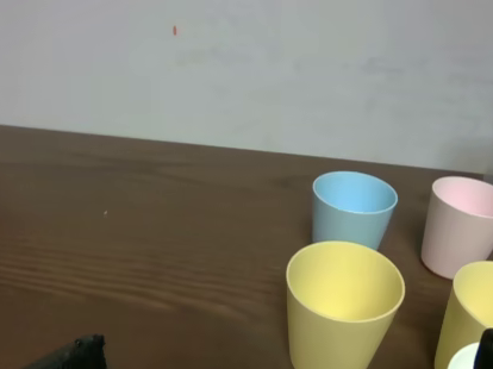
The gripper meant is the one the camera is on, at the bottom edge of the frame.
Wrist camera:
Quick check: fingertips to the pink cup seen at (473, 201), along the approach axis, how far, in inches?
10.9

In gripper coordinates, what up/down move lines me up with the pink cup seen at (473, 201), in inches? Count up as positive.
-3.3

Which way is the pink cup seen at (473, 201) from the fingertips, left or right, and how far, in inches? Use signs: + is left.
-7.4

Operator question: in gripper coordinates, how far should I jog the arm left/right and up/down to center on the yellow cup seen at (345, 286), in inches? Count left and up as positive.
[-1.9, -4.1]

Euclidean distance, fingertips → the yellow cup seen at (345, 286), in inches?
7.9

